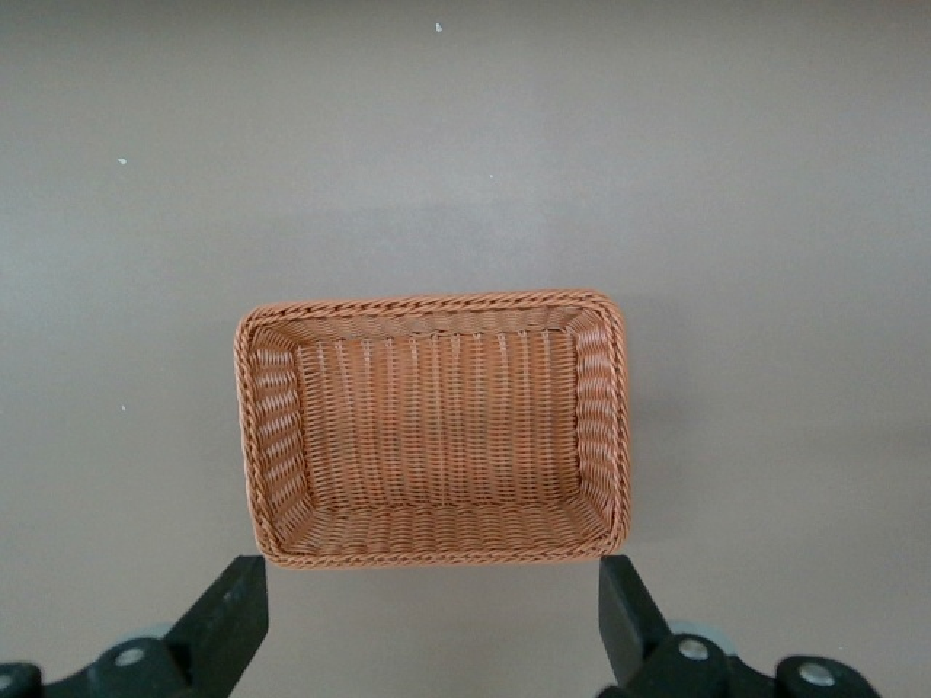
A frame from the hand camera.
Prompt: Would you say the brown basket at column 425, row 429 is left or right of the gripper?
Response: left

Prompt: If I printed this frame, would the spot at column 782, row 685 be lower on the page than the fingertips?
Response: yes

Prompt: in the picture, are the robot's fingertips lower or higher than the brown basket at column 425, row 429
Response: lower

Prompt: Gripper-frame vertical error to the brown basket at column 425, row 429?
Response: down: 0.045 metres

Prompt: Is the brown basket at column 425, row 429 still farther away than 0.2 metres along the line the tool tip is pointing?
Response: yes

